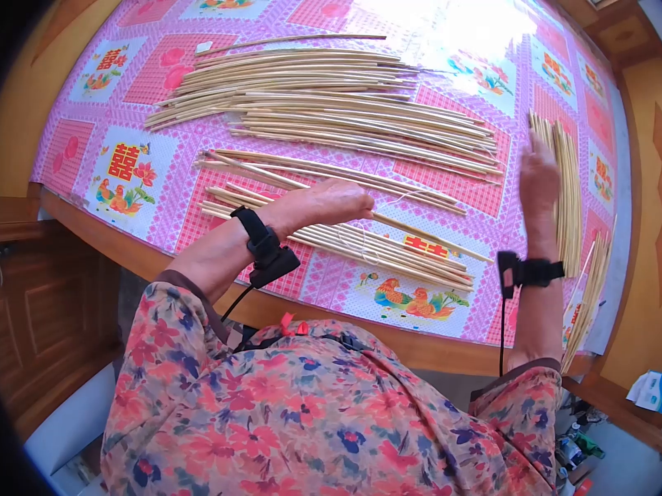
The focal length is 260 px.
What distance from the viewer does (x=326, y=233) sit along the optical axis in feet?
1.594

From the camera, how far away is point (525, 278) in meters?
0.275

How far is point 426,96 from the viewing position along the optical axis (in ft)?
1.586

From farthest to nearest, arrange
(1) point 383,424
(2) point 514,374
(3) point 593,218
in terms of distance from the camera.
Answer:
(3) point 593,218
(2) point 514,374
(1) point 383,424

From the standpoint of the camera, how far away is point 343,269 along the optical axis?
504 mm

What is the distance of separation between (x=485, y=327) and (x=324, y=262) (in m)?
0.434

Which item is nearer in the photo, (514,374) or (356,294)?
(514,374)

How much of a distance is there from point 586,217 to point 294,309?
101.7 cm

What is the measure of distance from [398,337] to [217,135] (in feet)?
1.952

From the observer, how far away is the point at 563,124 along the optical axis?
21.01 inches

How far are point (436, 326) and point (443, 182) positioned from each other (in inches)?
12.75

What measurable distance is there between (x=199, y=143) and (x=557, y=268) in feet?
2.237

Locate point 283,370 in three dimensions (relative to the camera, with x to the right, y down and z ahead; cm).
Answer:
(-4.6, 11.1, 21.1)

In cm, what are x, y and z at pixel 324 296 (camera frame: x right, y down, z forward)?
(-1.4, 9.7, 50.4)

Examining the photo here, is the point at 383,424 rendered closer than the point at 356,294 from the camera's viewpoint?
Yes

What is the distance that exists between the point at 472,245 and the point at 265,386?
516 mm

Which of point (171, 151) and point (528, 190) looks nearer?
point (528, 190)

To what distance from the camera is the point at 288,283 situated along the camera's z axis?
499mm

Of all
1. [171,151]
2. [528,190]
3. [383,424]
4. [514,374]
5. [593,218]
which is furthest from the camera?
[593,218]

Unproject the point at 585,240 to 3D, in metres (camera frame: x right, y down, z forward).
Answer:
(0.898, -0.025, 0.561)

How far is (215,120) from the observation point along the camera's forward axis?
18.47 inches

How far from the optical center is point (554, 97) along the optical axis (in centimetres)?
51.6

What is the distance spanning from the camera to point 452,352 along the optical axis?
0.534m
